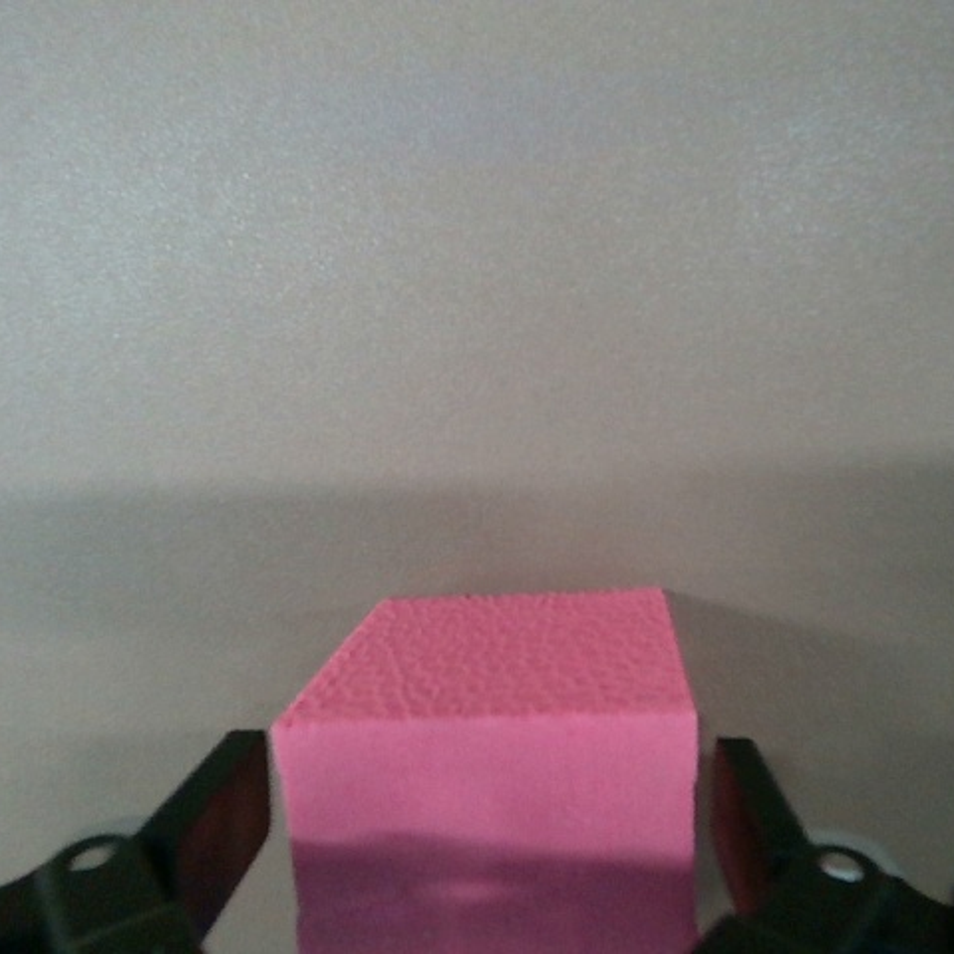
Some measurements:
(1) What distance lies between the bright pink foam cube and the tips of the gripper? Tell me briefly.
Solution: Close to 0.06 m.
